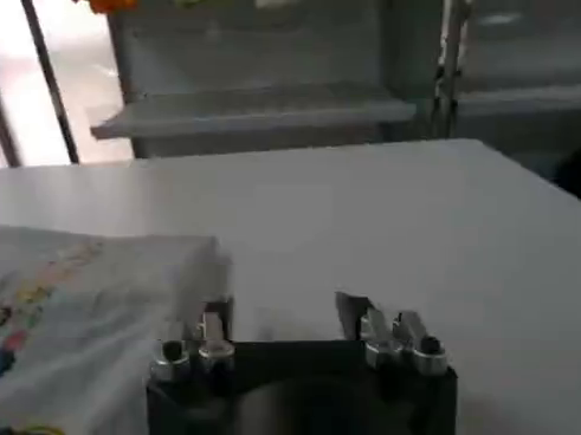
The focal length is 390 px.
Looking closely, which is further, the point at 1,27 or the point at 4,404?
the point at 1,27

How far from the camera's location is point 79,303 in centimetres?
24.6

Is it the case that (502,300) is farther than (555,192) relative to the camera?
No

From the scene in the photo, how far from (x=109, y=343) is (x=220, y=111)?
1006 millimetres

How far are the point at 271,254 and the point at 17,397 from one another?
0.186 meters

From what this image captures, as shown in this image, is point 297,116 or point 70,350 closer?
point 70,350

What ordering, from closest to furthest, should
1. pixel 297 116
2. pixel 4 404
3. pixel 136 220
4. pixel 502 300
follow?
pixel 4 404
pixel 502 300
pixel 136 220
pixel 297 116

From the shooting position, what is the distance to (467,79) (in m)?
1.394

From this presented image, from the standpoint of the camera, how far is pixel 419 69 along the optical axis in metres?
1.130

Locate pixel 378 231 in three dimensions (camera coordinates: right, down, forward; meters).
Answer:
(0.076, 0.012, 0.343)

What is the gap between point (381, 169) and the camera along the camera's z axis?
482 mm

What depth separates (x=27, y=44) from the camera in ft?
5.040

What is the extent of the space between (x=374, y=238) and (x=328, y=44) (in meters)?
1.185

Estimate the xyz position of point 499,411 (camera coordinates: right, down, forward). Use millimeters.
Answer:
(98, 91, 182)

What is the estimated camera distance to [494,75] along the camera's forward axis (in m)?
1.402

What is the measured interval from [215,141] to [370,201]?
1139mm

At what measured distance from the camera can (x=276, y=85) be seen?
141.0 centimetres

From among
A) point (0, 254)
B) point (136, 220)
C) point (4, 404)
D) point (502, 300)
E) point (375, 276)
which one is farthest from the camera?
point (136, 220)

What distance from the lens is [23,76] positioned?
159.0 centimetres

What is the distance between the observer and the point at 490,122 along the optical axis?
144.3 centimetres

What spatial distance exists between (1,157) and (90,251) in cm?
188.1

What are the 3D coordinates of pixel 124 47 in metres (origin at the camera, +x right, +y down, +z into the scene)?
(-0.571, -0.583, 1.335)

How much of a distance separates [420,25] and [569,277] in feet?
3.674
